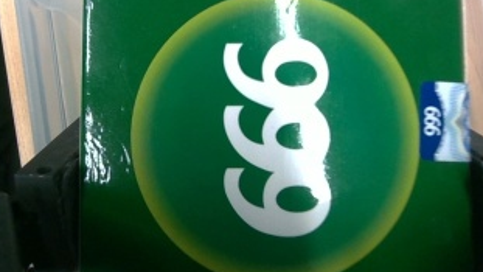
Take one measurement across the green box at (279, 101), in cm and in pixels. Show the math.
Physical size ≈ 7.2 cm
Endpoints: (83, 101), (465, 101)
Apparent size = 465 - 83 = 382 px
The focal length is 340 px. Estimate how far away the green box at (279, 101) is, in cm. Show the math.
Depth = focal length * physical size / apparent size = 340 * 7.2 / 382 = 6.4 cm
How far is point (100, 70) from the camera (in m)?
0.064
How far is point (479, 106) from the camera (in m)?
0.199
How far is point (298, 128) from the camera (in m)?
0.063
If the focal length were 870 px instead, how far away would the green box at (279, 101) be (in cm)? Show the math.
Depth = focal length * physical size / apparent size = 870 * 7.2 / 382 = 16.4 cm
